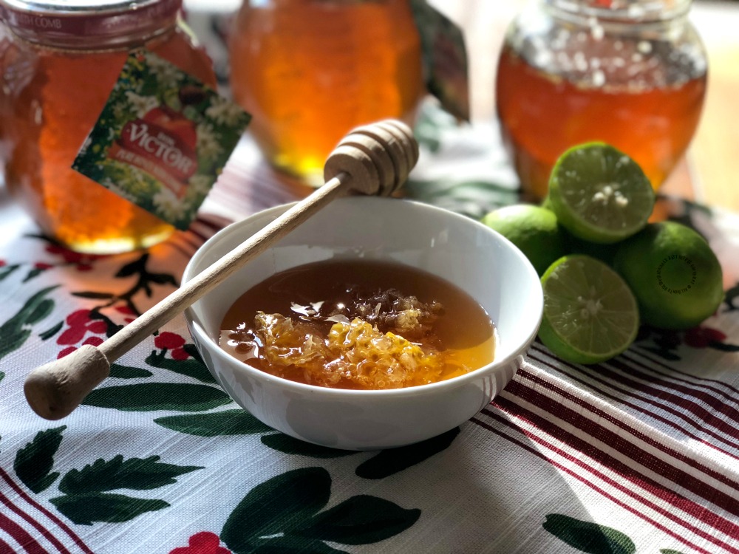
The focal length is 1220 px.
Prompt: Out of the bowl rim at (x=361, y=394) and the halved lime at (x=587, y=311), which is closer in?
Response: bowl rim

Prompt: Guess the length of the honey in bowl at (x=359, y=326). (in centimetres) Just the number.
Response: 10.2

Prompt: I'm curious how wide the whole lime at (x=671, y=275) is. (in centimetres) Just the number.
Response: 4.5

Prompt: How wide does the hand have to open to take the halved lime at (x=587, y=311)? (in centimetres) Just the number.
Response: 4.5

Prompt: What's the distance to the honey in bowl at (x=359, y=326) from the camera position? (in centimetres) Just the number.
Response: 44.3

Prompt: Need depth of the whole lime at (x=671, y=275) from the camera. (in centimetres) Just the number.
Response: 50.1

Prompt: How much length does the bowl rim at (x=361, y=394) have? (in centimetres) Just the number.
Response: 11.7

